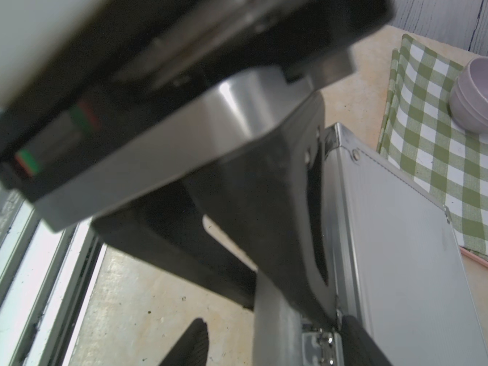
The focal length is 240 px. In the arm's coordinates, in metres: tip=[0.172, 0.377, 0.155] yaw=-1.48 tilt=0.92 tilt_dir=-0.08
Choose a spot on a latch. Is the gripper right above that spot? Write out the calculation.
Latch: at (319, 350)
Where the gripper would land: (276, 322)
Offset right in the image ≈ 0.014 m
Offset up in the image ≈ -0.008 m
Image right, in the arm's axes = (cos(yaw), sin(yaw)) = (cos(-1.48), sin(-1.48)) = (0.091, -0.996)
Image up, in the arm's axes = (-sin(yaw), cos(yaw)) = (0.996, 0.091)
Move = offset right * image right + offset up * image up = 0.014 * (0.091, -0.996) + (-0.008) * (0.996, 0.091) = (-0.007, -0.015) m
Goal = tip + move = (0.172, 0.377) + (-0.007, -0.015) = (0.165, 0.362) m
Distance to move = sqrt((-0.007)^2 + (-0.015)^2) = 0.017 m
Lined up (within 0.02 m)? 0.017 < 0.02, so yes
